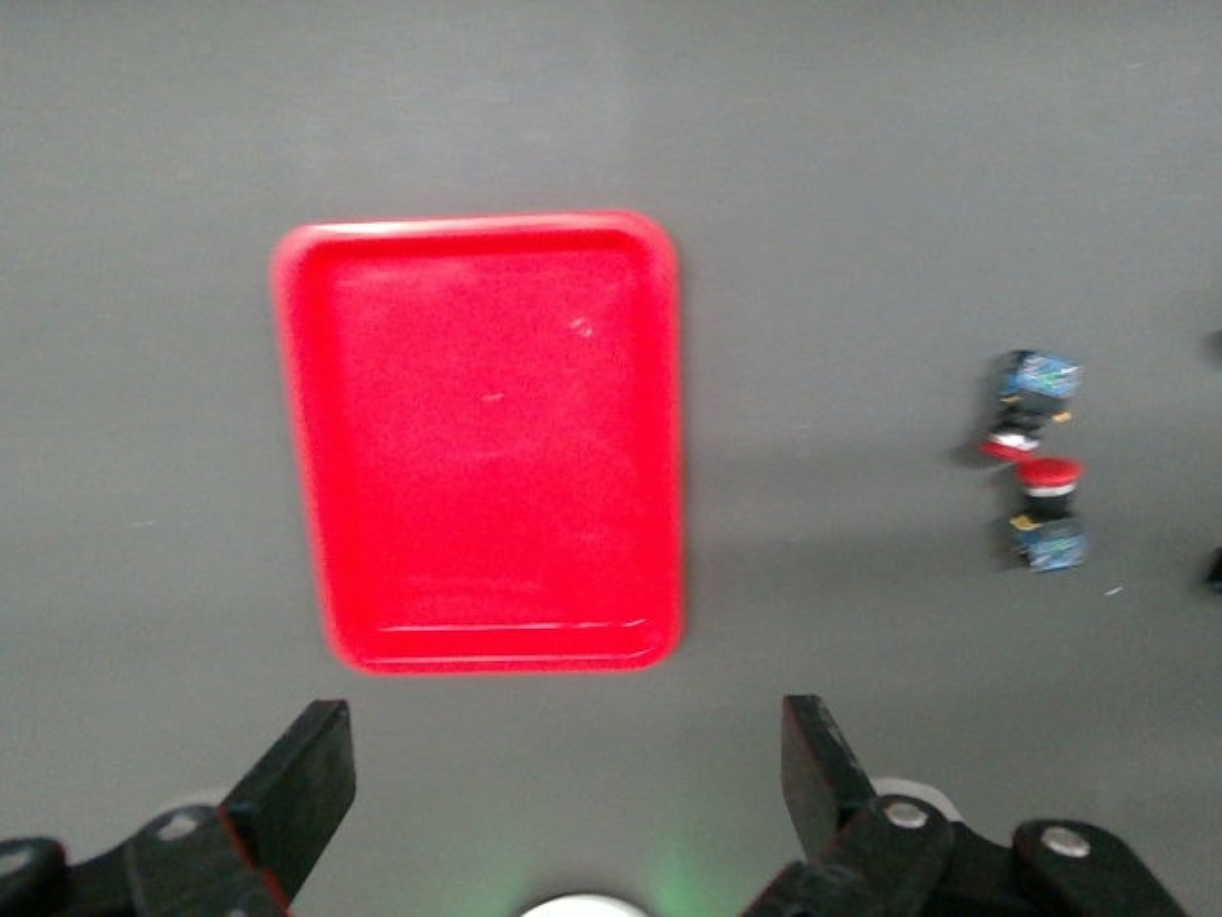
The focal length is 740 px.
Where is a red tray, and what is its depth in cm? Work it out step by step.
Position in the image: (482, 363)
Edges: (474, 218), (483, 671)
Apparent span = √((483 - 474)² + (671 - 218)²) = 453 px
Actual span ≈ 33.9 cm
Depth = focal length · actual span / apparent span = 740 · 33.9 / 453 = 55.4 cm
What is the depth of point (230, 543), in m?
0.58
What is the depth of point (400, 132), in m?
0.50
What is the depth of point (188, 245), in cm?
52.0
